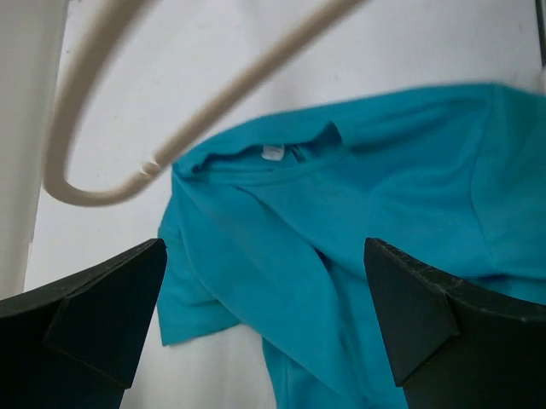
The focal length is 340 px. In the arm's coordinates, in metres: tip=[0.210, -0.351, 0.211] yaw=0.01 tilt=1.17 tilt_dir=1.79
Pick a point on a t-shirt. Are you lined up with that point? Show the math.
T-shirt: at (432, 170)
Going straight down, the gripper lands at: (352, 266)
Gap right in the image ≈ 0.073 m
Gap up in the image ≈ 0.079 m
Image right, in the arm's axes = (cos(yaw), sin(yaw)) = (cos(0.01), sin(0.01)) = (1.000, 0.010)
Image up, in the arm's axes = (-sin(yaw), cos(yaw)) = (-0.010, 1.000)
Move = gap right * image right + gap up * image up = 0.073 * (1.000, 0.010) + 0.079 * (-0.010, 1.000) = (0.072, 0.080) m
New position = tip + move = (0.210, -0.351) + (0.072, 0.080) = (0.282, -0.271) m
Distance to move = sqrt(0.072^2 + 0.080^2) = 0.108 m
Lined up (within 0.02 m)? 0.108 >= 0.02, so no
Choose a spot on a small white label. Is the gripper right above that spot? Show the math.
Small white label: at (271, 152)
Going straight down, the gripper lands at: (352, 266)
Gap right in the image ≈ -0.088 m
Gap up in the image ≈ 0.130 m
Image right, in the arm's axes = (cos(yaw), sin(yaw)) = (cos(0.01), sin(0.01)) = (1.000, 0.010)
Image up, in the arm's axes = (-sin(yaw), cos(yaw)) = (-0.010, 1.000)
Move = gap right * image right + gap up * image up = -0.088 * (1.000, 0.010) + 0.130 * (-0.010, 1.000) = (-0.089, 0.129) m
New position = tip + move = (0.210, -0.351) + (-0.089, 0.129) = (0.121, -0.222) m
Distance to move = sqrt((-0.089)^2 + 0.129^2) = 0.157 m
Lined up (within 0.02 m)? 0.157 >= 0.02, so no
